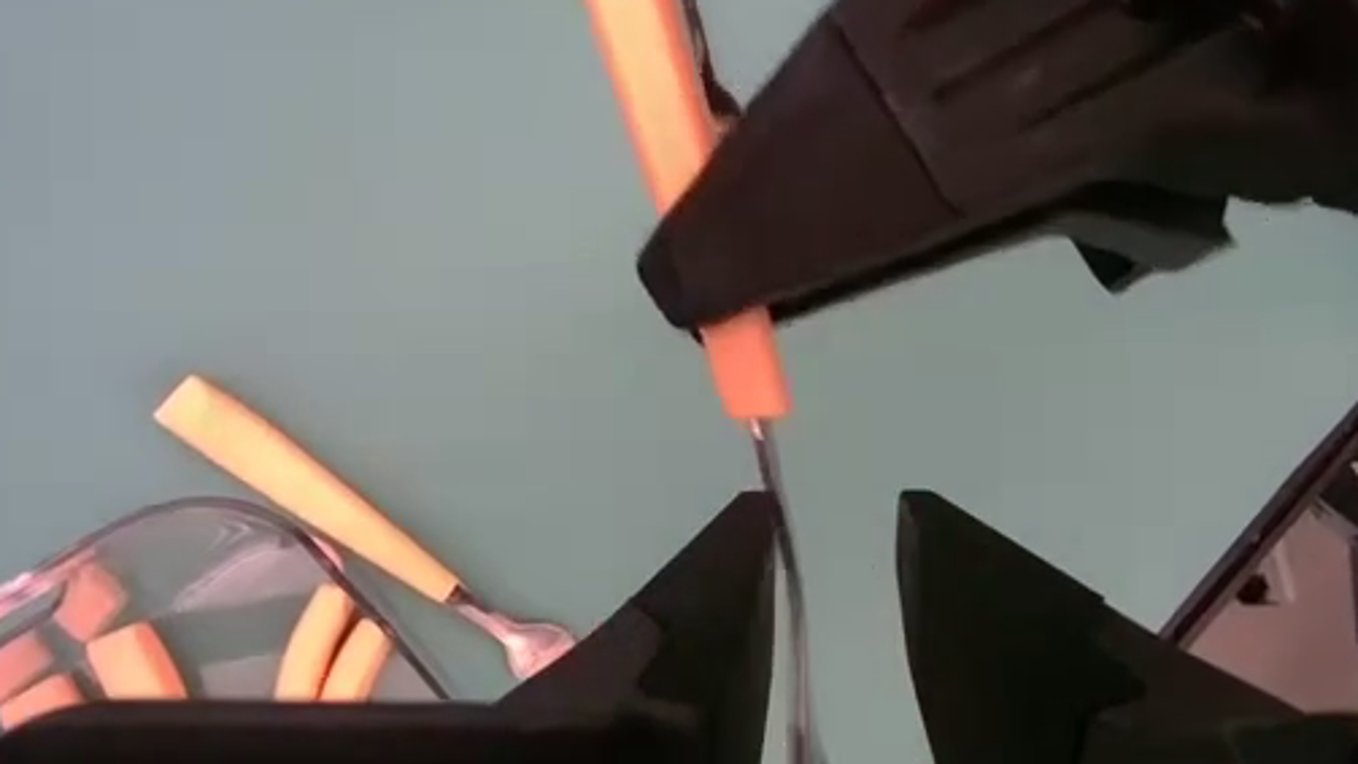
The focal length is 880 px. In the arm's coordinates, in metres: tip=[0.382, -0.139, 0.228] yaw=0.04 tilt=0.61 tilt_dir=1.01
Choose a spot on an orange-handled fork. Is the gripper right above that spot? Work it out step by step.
Orange-handled fork: pixel (662, 122)
Spot straight below the gripper: (549, 511)
Error right in the picture ≈ -0.025 m (as if seen from straight overhead; perspective puts the point's pixel right of the landing spot)
Error up in the picture ≈ 0.044 m
Picture right, in the arm's axes = (cos(yaw), sin(yaw)) = (cos(0.04), sin(0.04)) = (0.999, 0.040)
Picture up, in the arm's axes = (-sin(yaw), cos(yaw)) = (-0.040, 0.999)
Move = error right × picture right + error up × picture up = -0.025 × (0.999, 0.040) + 0.044 × (-0.040, 0.999) = (-0.027, 0.043) m
Target = tip + move = (0.382, -0.139) + (-0.027, 0.043) = (0.355, -0.096) m
Length of the move = √((-0.027)² + 0.043²) = 0.051 m
Lined up (within 0.02 m)? 0.051 ≥ 0.02, so no
